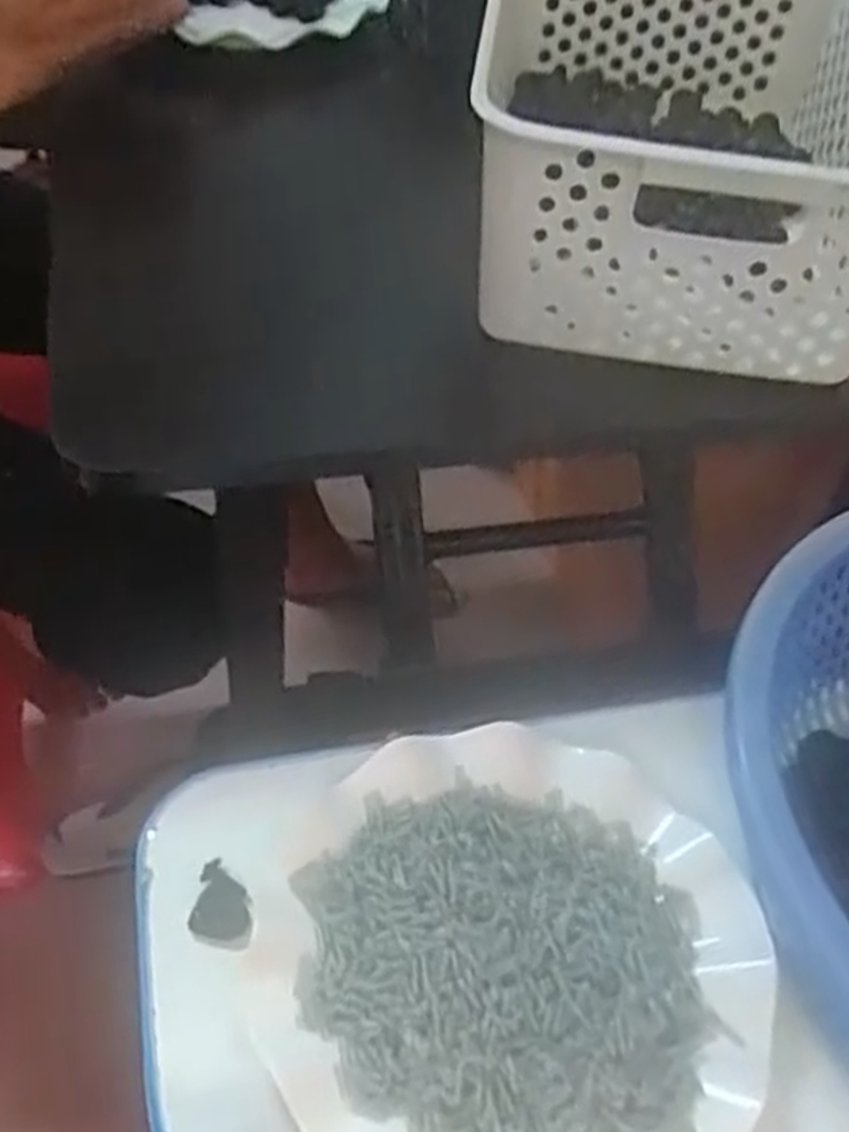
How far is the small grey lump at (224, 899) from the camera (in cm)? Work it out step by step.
Edges: (219, 860), (219, 948)
Real span ≈ 3.4 cm
Span in pixels = 948 − 860 = 88 px
Focal length ≈ 1060 px
Distance = focal length × real span ÷ span in pixels = 1060 × 3.4 ÷ 88 = 41.0 cm
